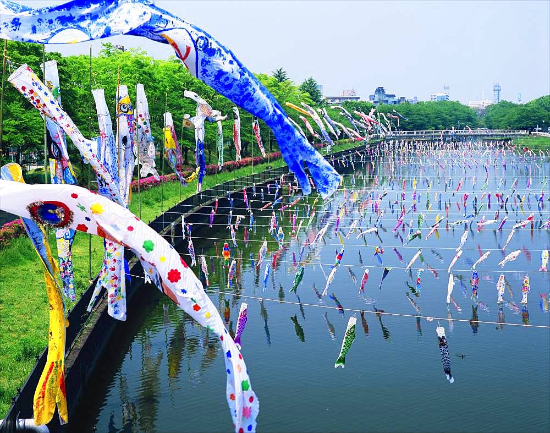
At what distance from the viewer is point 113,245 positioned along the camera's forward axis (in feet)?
65.0

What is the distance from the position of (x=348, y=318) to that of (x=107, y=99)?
35.7 meters

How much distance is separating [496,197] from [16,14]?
57916 millimetres

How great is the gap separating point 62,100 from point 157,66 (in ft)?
87.8

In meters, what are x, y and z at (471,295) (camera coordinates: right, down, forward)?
(9.49, 3.81, 34.50)

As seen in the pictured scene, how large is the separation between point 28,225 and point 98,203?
3.22 metres

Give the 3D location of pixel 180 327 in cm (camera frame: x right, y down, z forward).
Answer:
(-409, 476, 3072)

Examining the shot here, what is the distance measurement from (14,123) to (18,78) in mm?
28228

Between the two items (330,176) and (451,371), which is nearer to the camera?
(330,176)

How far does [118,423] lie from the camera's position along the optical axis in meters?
21.8

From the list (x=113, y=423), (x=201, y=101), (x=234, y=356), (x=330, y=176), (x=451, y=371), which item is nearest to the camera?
(x=330, y=176)

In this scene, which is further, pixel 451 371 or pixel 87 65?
pixel 87 65

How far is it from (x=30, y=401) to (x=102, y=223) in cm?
729

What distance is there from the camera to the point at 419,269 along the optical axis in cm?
3269

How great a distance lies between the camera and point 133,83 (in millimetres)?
62031

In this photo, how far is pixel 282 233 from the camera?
48.4 metres

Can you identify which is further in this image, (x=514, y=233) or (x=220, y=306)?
(x=514, y=233)

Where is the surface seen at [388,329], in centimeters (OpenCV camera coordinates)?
(480, 477, 3016)

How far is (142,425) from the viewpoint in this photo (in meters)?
21.7

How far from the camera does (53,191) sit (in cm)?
1098

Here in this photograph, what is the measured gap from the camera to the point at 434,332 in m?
30.0

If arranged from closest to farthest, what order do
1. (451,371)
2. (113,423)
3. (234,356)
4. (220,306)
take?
1. (234,356)
2. (113,423)
3. (451,371)
4. (220,306)

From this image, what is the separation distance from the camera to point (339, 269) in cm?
3994
